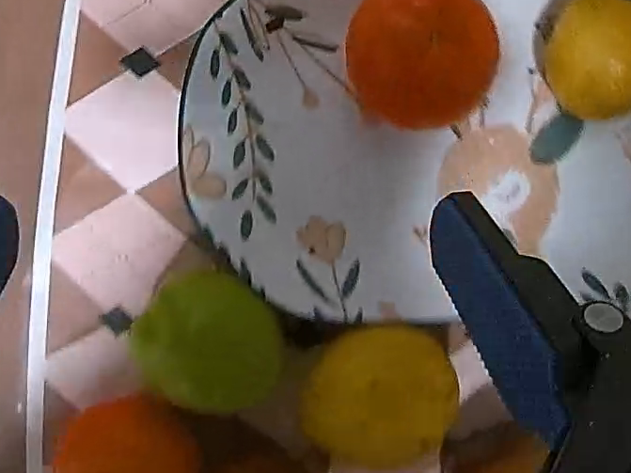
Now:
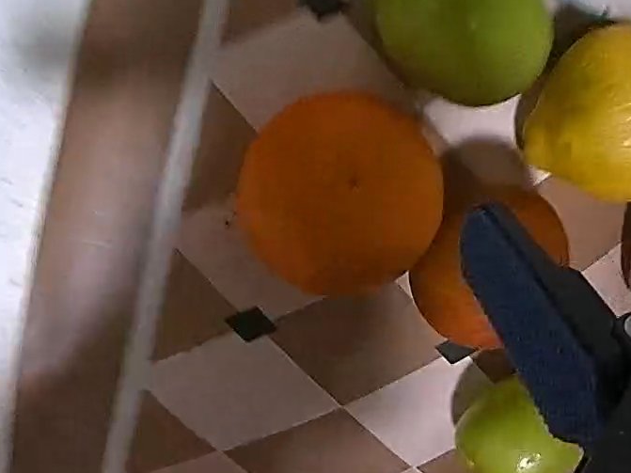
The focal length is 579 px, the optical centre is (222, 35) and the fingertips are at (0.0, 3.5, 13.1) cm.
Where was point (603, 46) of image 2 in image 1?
[333, 360]
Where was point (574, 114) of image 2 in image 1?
[307, 418]
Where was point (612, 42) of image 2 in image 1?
[343, 355]
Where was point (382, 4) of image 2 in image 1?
[136, 344]
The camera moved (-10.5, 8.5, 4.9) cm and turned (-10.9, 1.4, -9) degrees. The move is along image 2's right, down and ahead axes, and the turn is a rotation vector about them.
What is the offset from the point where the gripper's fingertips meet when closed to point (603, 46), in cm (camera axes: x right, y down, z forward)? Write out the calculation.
In image 1: (333, 360)
Lens distortion: too large to triangulate
Depth ≈ 16.0 cm
Right of the camera ≈ 12.5 cm
Down from the camera ≈ 0.4 cm
Offset = (right, down, depth) - fingertips = (12.5, 0.4, 16.0) - (0.0, 3.5, 13.1) = (12.5, -3.1, 2.9) cm
Between the fingers? no
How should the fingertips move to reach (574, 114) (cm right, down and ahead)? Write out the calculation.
In image 1: (307, 418)
Lens distortion: too large to triangulate
Depth ≈ 16.0 cm
Right of the camera ≈ 11.3 cm
Down from the camera ≈ 2.5 cm
Offset = (right, down, depth) - fingertips = (11.3, 2.5, 16.0) - (0.0, 3.5, 13.1) = (11.3, -1.0, 2.9) cm
Between the fingers? no
